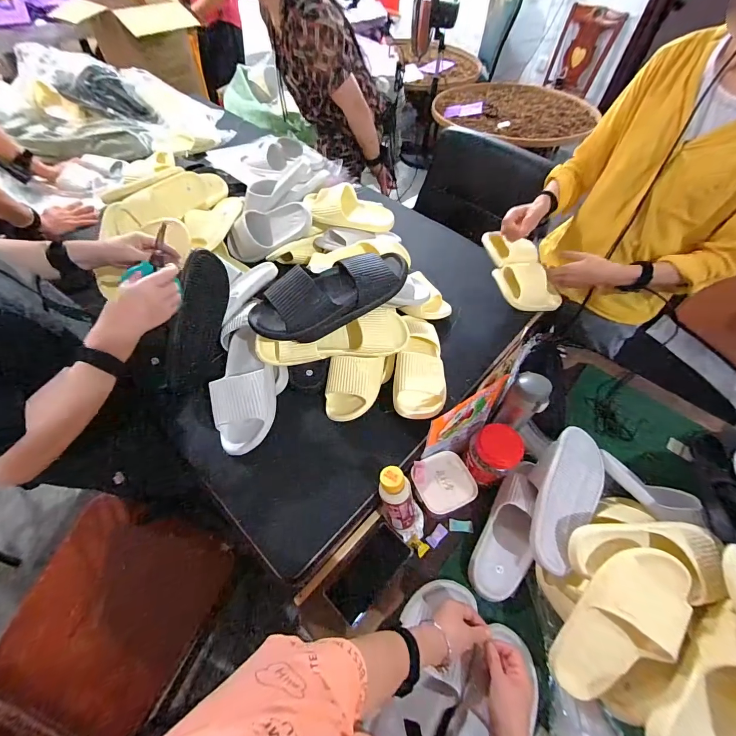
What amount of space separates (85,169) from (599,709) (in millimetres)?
1771

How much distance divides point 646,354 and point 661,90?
3.361 feet

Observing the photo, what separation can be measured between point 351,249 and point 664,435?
88.7 centimetres

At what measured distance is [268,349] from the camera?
0.675 m

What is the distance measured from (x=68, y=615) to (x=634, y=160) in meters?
1.611

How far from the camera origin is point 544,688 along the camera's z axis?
53.6 centimetres

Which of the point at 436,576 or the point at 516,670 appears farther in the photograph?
the point at 436,576

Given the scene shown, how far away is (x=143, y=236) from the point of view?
673 mm

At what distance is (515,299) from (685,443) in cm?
52.2

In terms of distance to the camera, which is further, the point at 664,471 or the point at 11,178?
the point at 11,178

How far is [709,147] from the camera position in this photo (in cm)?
62.8

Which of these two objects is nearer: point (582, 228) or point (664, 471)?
point (664, 471)

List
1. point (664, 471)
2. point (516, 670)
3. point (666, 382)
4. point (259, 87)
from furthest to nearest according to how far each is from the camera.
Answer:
point (259, 87), point (666, 382), point (664, 471), point (516, 670)

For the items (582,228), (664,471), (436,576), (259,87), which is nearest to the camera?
(436,576)

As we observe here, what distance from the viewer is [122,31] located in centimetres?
181.0

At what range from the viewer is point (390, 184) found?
1.534 meters

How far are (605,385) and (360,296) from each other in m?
0.713

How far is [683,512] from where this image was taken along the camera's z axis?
589mm

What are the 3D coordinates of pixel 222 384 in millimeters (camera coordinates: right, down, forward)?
(-275, 31, 649)

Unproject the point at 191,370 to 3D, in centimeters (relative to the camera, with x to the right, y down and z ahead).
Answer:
(-35.8, 0.6, 69.6)

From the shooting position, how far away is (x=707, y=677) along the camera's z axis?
0.458m

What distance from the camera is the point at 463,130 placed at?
119.9 centimetres

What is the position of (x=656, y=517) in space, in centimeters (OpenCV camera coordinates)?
(52.4, 27.0, 62.4)
